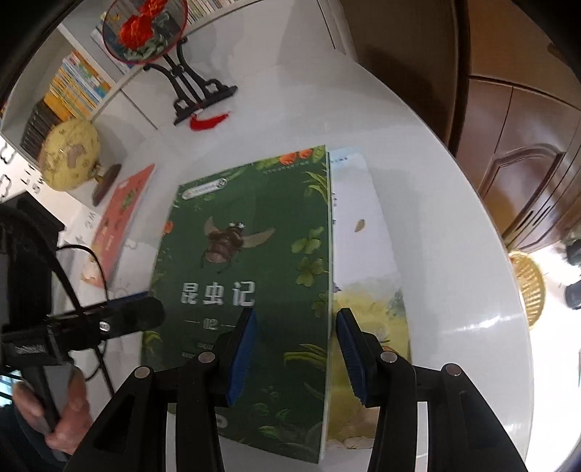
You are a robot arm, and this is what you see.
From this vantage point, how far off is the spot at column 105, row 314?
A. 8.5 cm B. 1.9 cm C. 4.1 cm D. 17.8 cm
A
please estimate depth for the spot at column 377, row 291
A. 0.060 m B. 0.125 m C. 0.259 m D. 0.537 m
B
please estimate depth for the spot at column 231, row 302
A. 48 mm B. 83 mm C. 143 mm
C
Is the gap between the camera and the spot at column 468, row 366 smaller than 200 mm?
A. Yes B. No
A
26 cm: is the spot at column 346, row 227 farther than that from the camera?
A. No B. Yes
A
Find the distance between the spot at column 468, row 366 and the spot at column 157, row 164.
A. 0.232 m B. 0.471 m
B
